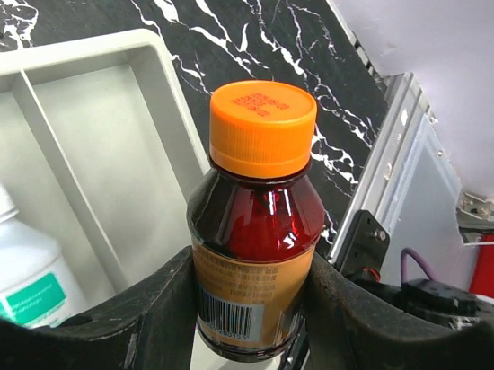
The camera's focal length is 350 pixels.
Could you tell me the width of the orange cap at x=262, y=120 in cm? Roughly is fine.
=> 3
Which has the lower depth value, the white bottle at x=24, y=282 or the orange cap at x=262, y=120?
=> orange cap
